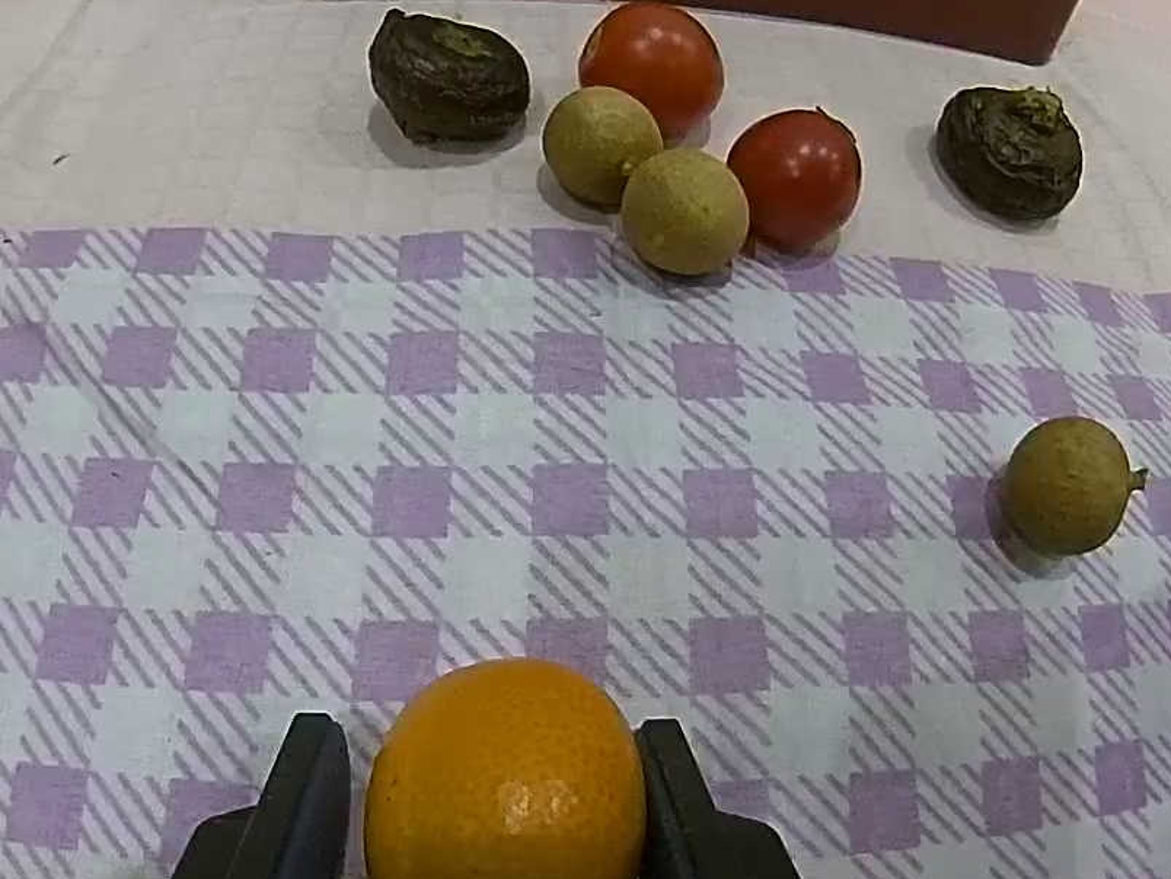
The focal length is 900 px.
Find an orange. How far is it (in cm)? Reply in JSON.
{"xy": [506, 806], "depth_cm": 9.3}
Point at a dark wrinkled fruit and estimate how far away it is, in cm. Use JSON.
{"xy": [449, 82], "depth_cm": 16.3}
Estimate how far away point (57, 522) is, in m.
0.135
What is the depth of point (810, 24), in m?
0.209
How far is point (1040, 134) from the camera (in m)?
0.163
